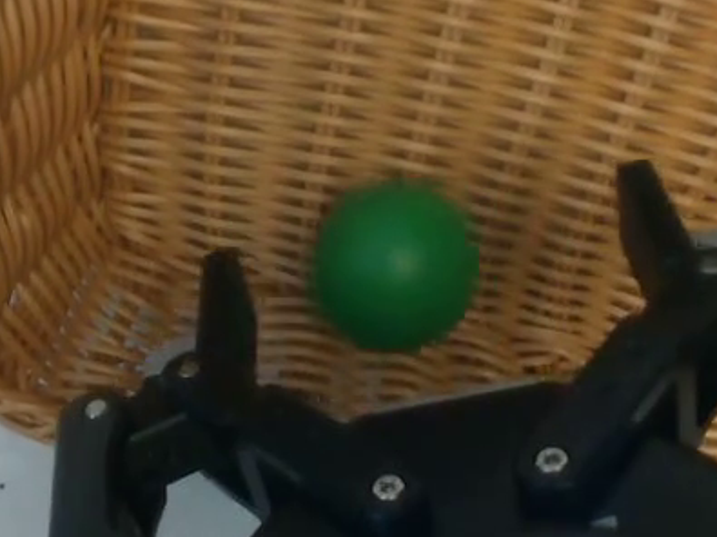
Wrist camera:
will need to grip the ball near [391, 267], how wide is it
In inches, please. 1.7 inches
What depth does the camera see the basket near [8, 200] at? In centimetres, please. 26.8 centimetres
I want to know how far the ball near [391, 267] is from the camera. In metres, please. 0.279 metres
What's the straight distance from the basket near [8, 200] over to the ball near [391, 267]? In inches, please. 3.8 inches
